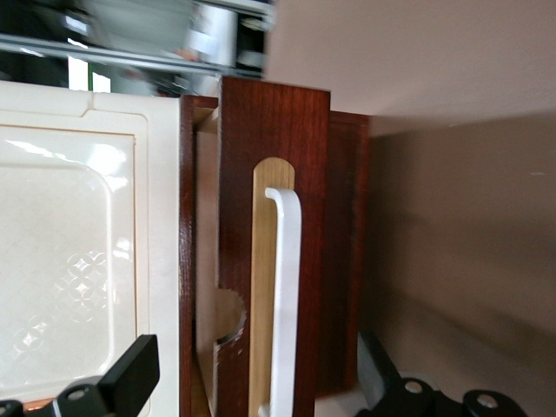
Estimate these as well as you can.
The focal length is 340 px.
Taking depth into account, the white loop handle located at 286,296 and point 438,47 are 24.1 cm apart.
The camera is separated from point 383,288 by 35.3 cm.
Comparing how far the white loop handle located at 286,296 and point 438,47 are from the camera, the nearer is the white loop handle located at 286,296.
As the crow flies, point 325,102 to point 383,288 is 21.0 cm.
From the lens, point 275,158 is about 22.7 cm away.
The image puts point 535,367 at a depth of 20.8 cm.
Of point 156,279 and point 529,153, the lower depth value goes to point 529,153.
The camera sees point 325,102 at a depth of 23.6 cm.
